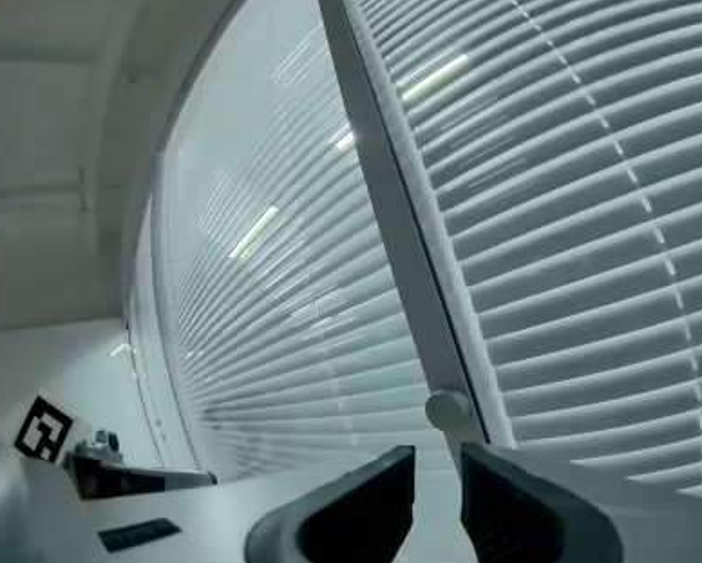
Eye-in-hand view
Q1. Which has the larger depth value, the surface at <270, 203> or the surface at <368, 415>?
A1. The surface at <270, 203>

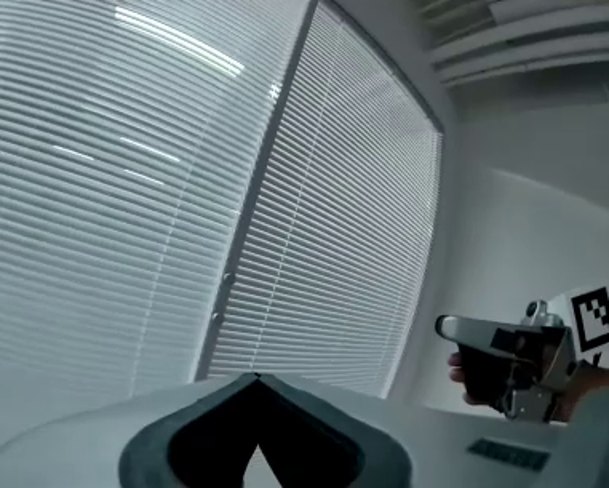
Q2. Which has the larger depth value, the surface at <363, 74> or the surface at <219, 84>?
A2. The surface at <363, 74>

